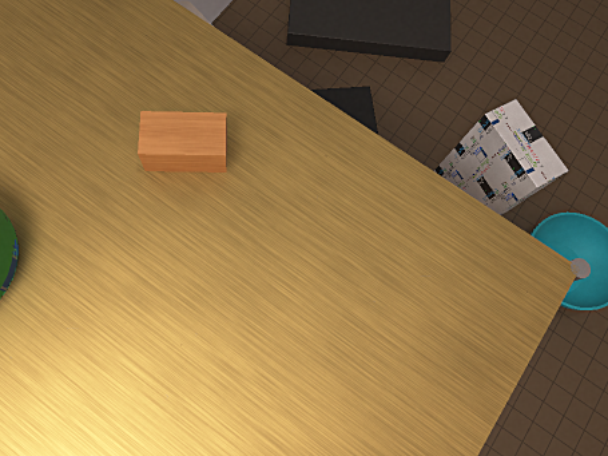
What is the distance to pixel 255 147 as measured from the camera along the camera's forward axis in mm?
322

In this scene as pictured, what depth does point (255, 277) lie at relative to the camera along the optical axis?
296 mm

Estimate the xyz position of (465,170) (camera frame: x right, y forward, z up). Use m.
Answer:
(0.176, 0.563, 0.063)

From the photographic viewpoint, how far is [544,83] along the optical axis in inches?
28.88

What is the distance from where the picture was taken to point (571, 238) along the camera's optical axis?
2.134ft

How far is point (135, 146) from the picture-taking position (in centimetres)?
31.2

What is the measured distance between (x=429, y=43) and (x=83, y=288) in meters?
0.589

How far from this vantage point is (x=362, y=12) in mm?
703

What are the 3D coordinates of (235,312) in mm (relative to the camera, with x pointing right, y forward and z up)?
(-41, 288, -50)

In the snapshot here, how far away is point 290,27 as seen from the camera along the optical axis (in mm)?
681

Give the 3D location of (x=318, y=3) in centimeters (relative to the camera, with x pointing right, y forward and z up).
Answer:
(1.8, 69.9, 30.9)

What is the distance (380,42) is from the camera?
0.691 metres

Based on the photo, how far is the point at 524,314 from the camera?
1.017ft
